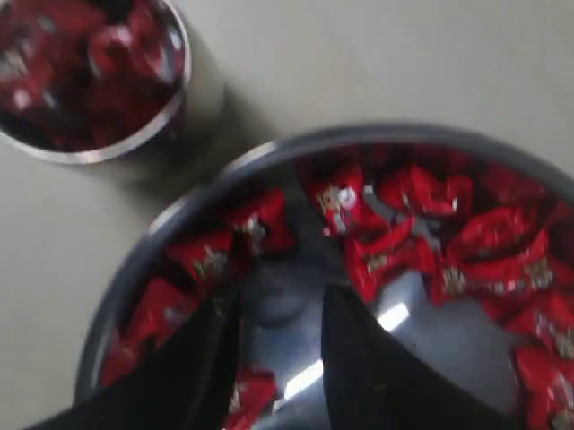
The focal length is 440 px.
- Identify the one closer to the camera: the surface at (x=118, y=168) or the surface at (x=378, y=75).
(a) the surface at (x=118, y=168)
(b) the surface at (x=378, y=75)
- (a) the surface at (x=118, y=168)
- Give me the depth of the surface at (x=23, y=208).
(a) 10.0 centimeters
(b) 44.2 centimeters
(c) 21.1 centimeters
- (c) 21.1 centimeters
- how far apart the surface at (x=378, y=75) and the surface at (x=186, y=80)
(a) 6.8 centimeters
(b) 10.8 centimeters
- (b) 10.8 centimeters
- Does the surface at (x=199, y=65) lie beyond 6.8 centimeters of the camera?
(a) Yes
(b) No
- (a) Yes
- What distance separates the surface at (x=118, y=168) from the surface at (x=23, y=208)?
(a) 9.6 centimeters
(b) 21.1 centimeters
(c) 46.4 centimeters
(d) 4.4 centimeters
- (a) 9.6 centimeters
- Is it more than 28 centimeters from the camera to the surface at (x=186, y=80)?
(a) No
(b) Yes
- (a) No
- What's the z-distance of the surface at (x=552, y=116) from the camera?
(a) 20.9 centimeters
(b) 9.8 centimeters
(c) 96.5 centimeters
(d) 45.0 centimeters
- (a) 20.9 centimeters
